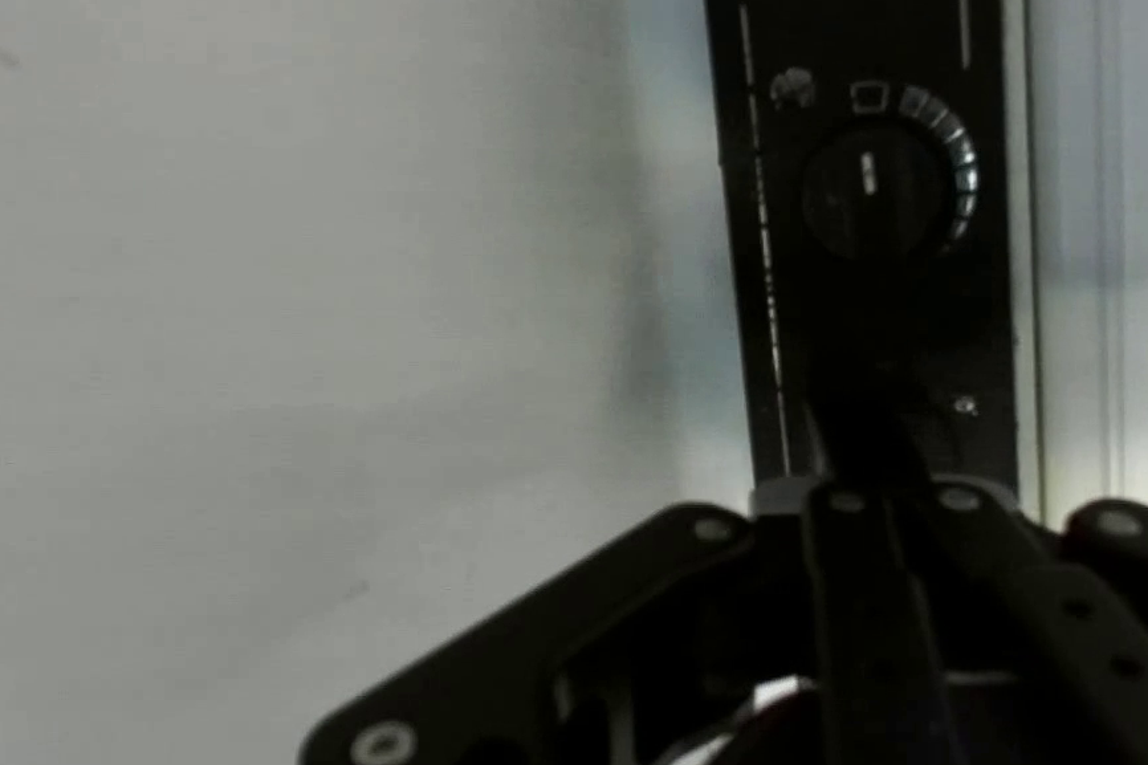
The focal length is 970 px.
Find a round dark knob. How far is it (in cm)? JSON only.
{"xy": [876, 180], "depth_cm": 16.9}
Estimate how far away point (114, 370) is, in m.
0.10
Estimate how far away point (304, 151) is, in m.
0.12
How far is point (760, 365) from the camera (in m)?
0.18
